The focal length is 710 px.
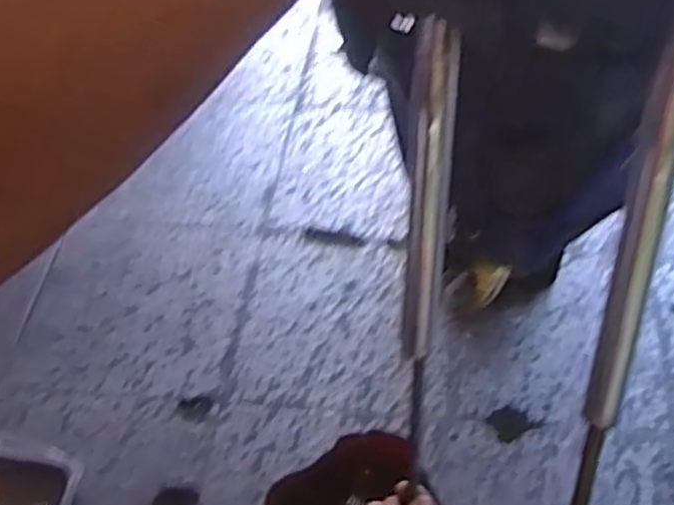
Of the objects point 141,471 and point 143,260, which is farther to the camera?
point 143,260

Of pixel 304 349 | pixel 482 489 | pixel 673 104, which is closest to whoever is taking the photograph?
pixel 673 104

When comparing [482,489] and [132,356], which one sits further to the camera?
[132,356]

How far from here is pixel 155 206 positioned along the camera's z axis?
1181mm

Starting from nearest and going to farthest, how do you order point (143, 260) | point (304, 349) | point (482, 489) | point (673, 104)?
point (673, 104), point (482, 489), point (304, 349), point (143, 260)

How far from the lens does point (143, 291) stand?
107.3cm

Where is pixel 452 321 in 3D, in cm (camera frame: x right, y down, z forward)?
(16.7, 9.9, 99.1)

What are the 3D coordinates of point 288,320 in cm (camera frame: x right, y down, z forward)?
(-6.6, 10.0, 102.3)

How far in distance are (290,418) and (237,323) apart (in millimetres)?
171

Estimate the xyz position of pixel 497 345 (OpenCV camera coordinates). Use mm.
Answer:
(229, 132, 971)

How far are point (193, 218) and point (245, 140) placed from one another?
0.183m

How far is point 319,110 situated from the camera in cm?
129.8

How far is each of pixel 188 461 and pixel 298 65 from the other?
2.553 feet

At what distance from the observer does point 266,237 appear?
44.18 inches

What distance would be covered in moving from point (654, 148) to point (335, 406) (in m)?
0.641

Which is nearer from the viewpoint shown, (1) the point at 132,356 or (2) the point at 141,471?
(2) the point at 141,471

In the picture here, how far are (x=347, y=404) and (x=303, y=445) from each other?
0.261ft

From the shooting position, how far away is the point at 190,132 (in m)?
1.279

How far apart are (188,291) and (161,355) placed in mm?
108

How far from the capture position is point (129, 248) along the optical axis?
44.41 inches

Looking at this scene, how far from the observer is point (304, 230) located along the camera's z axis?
1.127 m

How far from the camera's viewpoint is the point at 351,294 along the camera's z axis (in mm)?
1043

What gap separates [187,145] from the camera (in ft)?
4.109
